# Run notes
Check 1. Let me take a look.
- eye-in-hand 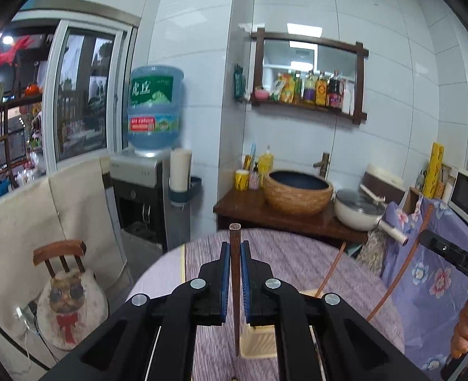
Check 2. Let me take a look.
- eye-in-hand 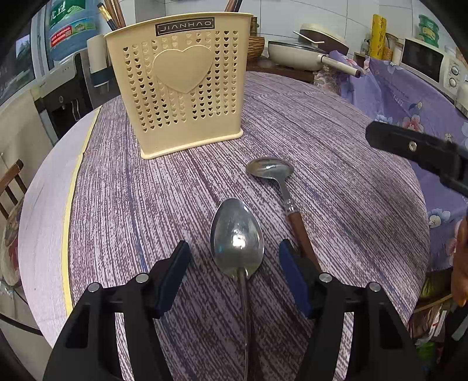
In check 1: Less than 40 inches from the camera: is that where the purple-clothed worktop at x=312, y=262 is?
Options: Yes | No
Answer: Yes
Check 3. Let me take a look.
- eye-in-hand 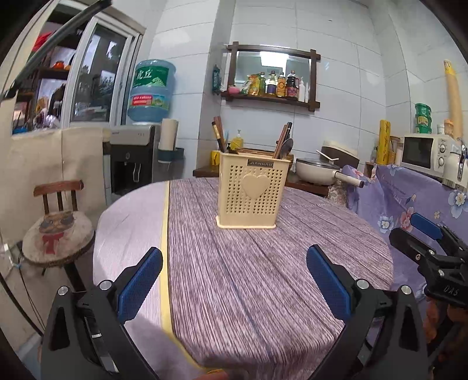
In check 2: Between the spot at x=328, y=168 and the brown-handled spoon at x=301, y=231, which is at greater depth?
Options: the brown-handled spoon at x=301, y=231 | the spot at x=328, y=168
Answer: the spot at x=328, y=168
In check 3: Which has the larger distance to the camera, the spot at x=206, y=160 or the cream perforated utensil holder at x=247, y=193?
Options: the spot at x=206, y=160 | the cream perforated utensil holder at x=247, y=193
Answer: the spot at x=206, y=160
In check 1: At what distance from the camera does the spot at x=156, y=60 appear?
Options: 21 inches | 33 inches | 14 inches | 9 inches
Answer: 33 inches
